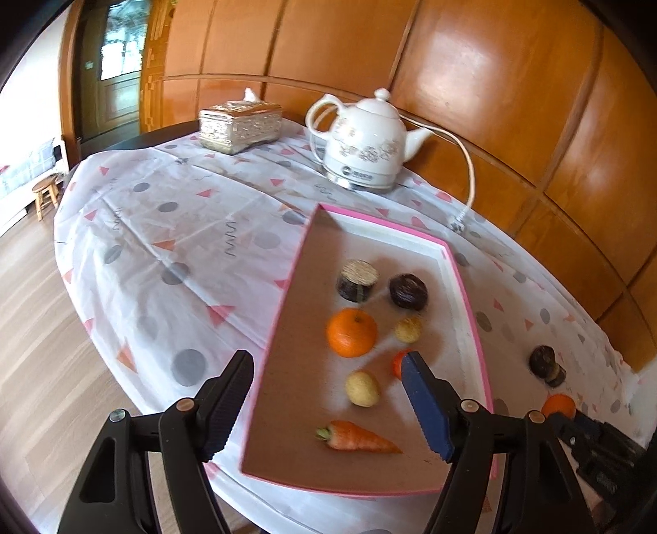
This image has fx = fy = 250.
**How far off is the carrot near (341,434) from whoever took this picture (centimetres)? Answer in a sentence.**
The carrot near (341,434) lies at roughly 14.1 cm from the camera.

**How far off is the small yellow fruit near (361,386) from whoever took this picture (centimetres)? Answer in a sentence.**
The small yellow fruit near (361,386) lies at roughly 16.5 cm from the camera.

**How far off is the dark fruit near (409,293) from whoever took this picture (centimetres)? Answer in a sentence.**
The dark fruit near (409,293) lies at roughly 24.1 cm from the camera.

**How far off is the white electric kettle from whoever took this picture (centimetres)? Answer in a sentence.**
The white electric kettle lies at roughly 36.8 cm from the camera.

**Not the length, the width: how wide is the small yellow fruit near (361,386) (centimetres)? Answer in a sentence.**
The small yellow fruit near (361,386) has a width of 2.3 cm.

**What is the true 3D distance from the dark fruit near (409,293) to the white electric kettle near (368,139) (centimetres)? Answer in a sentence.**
The distance from the dark fruit near (409,293) to the white electric kettle near (368,139) is 28.2 cm.

